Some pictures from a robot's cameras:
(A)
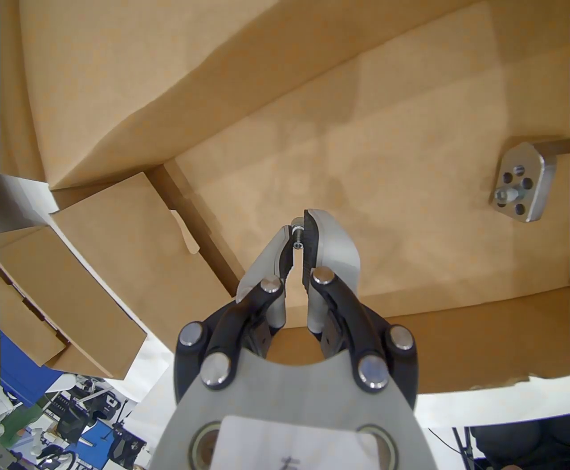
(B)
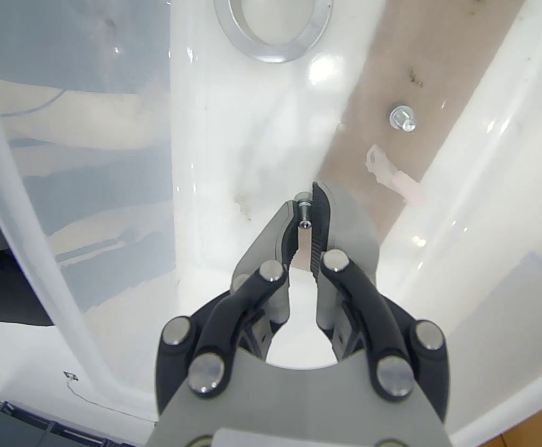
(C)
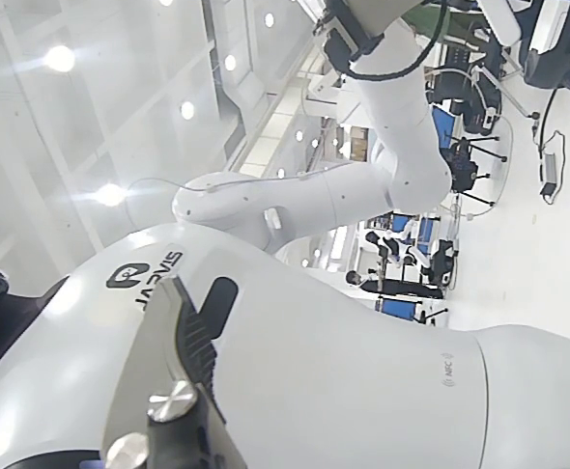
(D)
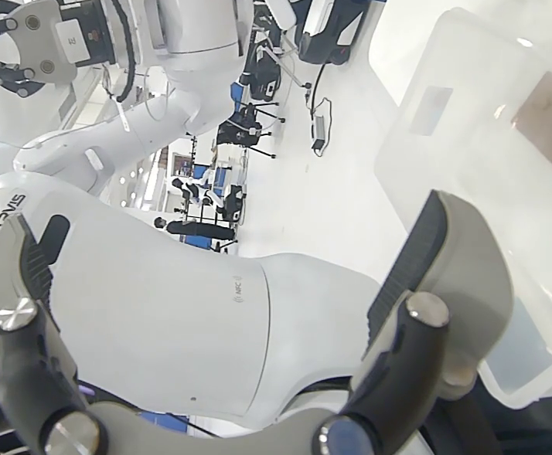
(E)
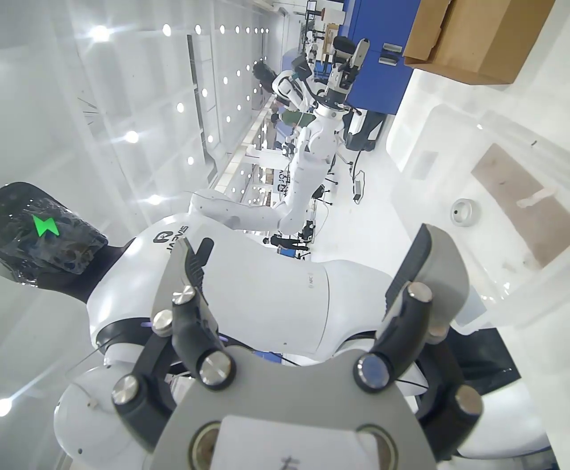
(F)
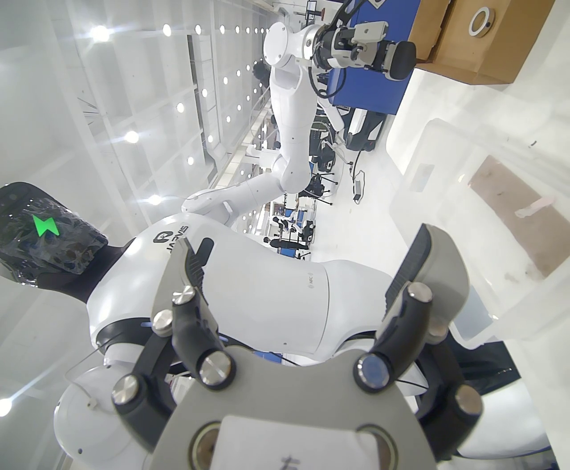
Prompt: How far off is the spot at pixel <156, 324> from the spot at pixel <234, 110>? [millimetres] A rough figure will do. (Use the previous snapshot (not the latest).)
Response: approx 6894 mm

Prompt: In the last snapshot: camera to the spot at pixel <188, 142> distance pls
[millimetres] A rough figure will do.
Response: 4581 mm, roughly.

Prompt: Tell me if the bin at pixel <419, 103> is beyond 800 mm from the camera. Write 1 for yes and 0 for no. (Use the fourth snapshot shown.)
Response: 0

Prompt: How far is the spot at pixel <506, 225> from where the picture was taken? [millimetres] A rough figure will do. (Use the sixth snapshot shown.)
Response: 302 mm from the camera.

